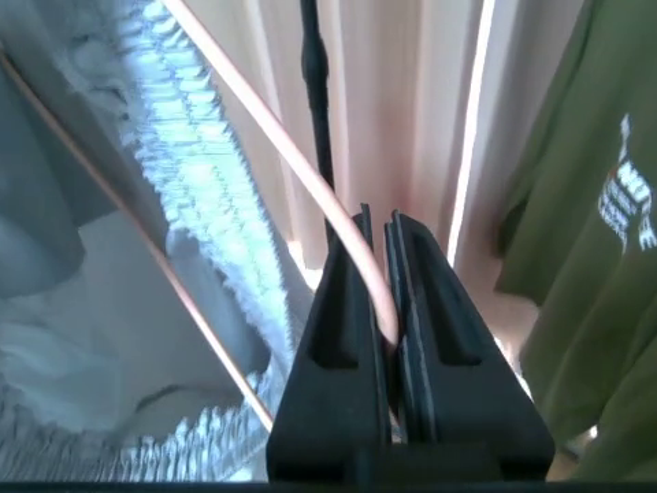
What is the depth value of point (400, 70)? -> roughly 61.4 centimetres
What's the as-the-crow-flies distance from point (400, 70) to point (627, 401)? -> roughly 48.0 centimetres
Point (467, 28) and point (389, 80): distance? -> roughly 13.3 centimetres
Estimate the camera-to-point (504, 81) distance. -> roughly 57.1 centimetres
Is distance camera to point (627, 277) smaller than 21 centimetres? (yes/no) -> no
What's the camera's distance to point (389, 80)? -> roughly 64.4 centimetres
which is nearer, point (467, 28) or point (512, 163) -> point (467, 28)
